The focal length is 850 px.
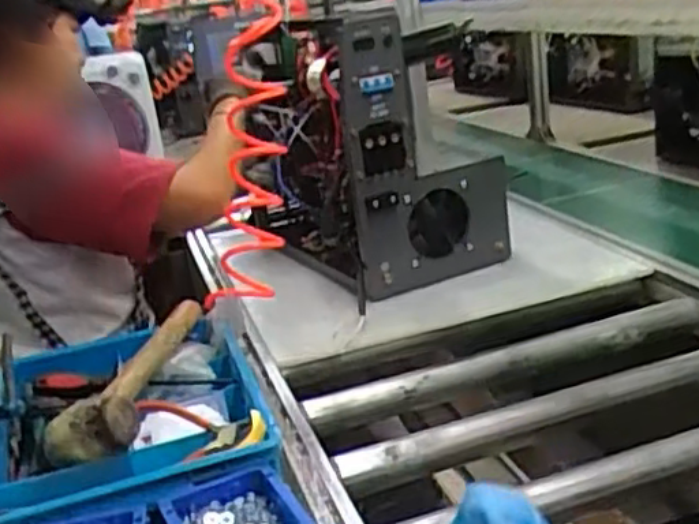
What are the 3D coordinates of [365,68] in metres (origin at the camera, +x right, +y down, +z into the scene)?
(0.024, -0.297, 1.310)

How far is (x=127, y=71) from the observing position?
7.716ft

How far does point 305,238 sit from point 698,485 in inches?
36.93

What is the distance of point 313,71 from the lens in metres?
1.480

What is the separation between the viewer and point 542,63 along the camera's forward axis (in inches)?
82.31

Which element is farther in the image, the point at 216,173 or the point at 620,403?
the point at 216,173

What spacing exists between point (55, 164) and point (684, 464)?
917 mm

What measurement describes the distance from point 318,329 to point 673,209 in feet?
2.750

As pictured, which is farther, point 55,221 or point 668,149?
point 668,149

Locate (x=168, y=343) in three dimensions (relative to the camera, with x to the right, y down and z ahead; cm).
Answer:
(-21.9, 9.8, 103.5)

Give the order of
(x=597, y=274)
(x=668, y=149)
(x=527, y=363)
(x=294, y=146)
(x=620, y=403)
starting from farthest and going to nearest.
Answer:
(x=668, y=149) > (x=294, y=146) > (x=597, y=274) > (x=527, y=363) > (x=620, y=403)

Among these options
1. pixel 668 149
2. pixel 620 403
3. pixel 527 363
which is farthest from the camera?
pixel 668 149

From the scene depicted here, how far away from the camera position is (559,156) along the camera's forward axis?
234.6 centimetres

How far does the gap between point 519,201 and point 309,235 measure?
482mm

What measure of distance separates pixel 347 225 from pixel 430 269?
0.186m

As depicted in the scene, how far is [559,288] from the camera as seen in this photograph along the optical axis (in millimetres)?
1412

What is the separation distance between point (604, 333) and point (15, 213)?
875 mm

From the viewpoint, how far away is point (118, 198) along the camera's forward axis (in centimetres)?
120.8

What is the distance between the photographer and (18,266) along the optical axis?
125.5 cm

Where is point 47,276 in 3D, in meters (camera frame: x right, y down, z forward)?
(-0.453, 0.021, 1.281)

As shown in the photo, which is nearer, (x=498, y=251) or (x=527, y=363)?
(x=527, y=363)

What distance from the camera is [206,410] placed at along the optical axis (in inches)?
36.56

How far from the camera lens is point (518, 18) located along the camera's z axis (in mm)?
1711
